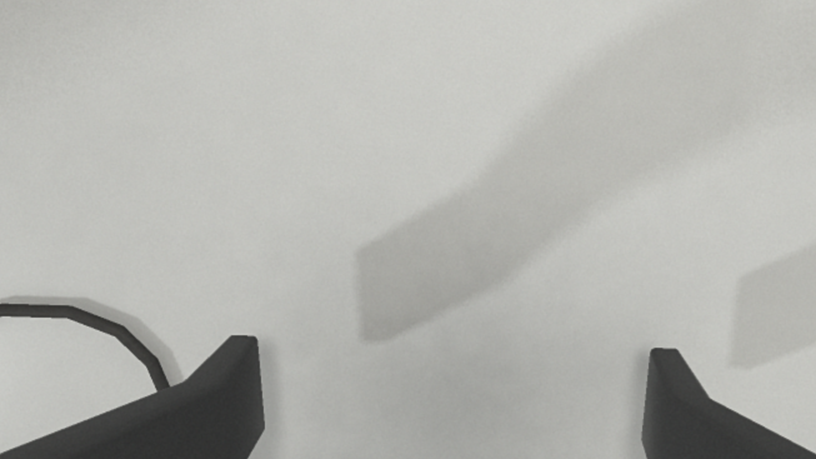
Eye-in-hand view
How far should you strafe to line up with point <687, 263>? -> 5.2 cm to the right
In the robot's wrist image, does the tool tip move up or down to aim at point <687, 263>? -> up
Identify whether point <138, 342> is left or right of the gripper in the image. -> left
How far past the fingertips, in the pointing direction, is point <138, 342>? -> 1.7 cm
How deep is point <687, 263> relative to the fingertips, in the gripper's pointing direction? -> 1.4 cm
